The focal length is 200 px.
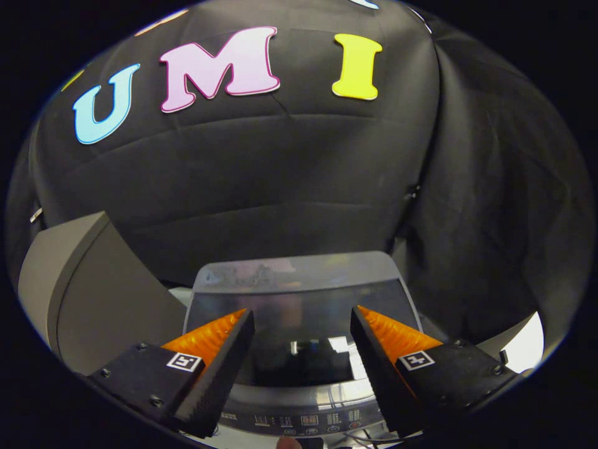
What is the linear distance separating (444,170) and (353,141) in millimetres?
398

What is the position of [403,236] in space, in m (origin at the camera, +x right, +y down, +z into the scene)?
(0.541, 0.070, 0.935)

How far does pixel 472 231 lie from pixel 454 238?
104 millimetres

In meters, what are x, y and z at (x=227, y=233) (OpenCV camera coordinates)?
(-0.275, 0.039, 0.741)

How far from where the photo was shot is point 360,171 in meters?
0.685

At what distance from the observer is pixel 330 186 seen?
0.702 metres

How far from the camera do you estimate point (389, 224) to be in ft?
2.873

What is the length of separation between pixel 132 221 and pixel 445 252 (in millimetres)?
1338

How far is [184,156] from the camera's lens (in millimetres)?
534

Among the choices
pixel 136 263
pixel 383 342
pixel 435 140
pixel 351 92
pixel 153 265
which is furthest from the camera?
pixel 153 265

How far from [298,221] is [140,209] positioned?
64.7 centimetres

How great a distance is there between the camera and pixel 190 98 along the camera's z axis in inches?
16.08

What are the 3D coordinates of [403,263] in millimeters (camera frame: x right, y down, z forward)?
(569, 241, 966)

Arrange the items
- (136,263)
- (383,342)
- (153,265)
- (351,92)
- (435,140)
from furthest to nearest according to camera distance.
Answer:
(153,265), (435,140), (351,92), (136,263), (383,342)

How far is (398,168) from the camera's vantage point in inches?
27.54

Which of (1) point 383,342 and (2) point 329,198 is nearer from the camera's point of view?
(1) point 383,342

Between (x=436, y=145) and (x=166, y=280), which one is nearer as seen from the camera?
(x=436, y=145)

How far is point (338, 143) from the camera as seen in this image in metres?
0.604

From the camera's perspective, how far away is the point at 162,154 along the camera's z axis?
0.506 metres

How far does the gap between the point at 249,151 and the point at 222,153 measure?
88mm

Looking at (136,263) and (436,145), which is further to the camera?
(436,145)

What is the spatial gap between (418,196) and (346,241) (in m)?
0.414

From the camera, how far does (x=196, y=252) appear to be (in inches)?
30.05
